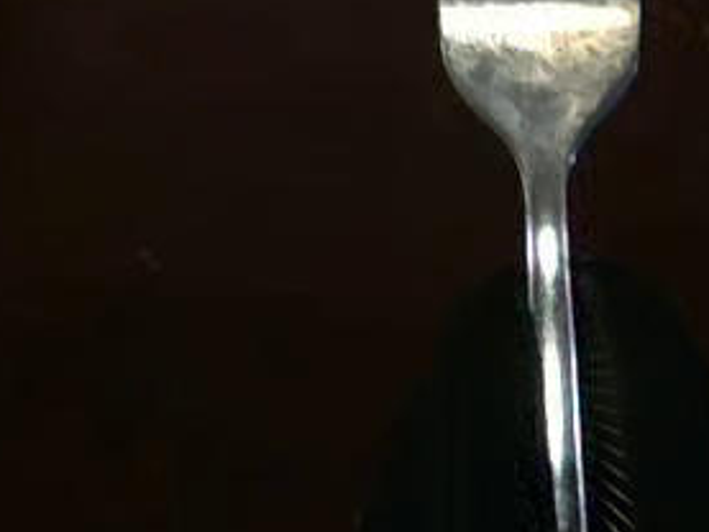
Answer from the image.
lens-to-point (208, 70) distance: 24.8 cm
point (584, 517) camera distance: 7.8 cm
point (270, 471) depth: 17.6 cm
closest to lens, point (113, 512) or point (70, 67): point (113, 512)
